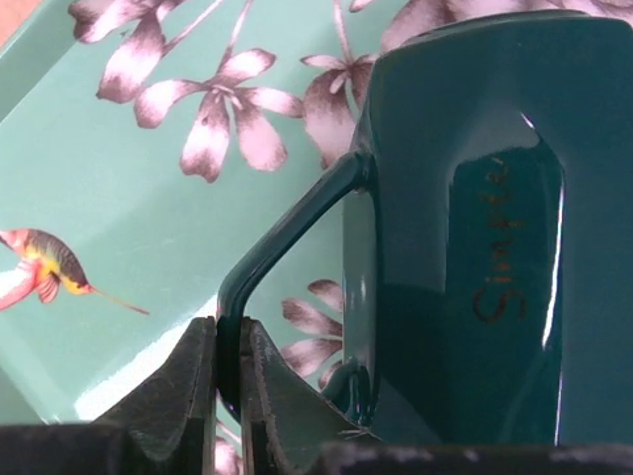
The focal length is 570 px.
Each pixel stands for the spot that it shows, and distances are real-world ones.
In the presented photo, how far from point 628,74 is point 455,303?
0.063m

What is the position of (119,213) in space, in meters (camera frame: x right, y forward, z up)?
(-0.077, 0.216, 0.009)

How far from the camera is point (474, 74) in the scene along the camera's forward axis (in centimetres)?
13.9

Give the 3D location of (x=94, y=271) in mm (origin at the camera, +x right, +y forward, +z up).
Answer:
(-90, 221, -14)

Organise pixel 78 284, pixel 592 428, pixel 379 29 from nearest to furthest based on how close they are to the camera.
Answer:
pixel 592 428 → pixel 379 29 → pixel 78 284

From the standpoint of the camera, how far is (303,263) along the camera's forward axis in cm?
21.1

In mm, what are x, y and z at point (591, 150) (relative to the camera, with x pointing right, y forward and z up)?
(59, 135, 19)

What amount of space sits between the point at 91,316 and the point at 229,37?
0.122 m

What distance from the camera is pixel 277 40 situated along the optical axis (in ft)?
0.656

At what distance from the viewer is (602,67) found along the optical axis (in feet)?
0.450

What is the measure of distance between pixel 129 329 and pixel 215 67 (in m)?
0.108

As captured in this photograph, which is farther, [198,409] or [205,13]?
[205,13]

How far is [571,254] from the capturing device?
13.3cm

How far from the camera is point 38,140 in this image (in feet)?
0.706

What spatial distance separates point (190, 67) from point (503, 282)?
5.22 inches

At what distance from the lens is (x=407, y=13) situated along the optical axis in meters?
0.195

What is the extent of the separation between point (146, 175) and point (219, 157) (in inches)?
1.17

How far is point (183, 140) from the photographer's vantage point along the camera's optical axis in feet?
0.685

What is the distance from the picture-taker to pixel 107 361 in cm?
22.7

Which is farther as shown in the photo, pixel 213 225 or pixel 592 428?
pixel 213 225

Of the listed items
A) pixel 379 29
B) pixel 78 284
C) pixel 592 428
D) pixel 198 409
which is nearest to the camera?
pixel 198 409

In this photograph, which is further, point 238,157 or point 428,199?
point 238,157

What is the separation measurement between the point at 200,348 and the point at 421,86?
80 mm
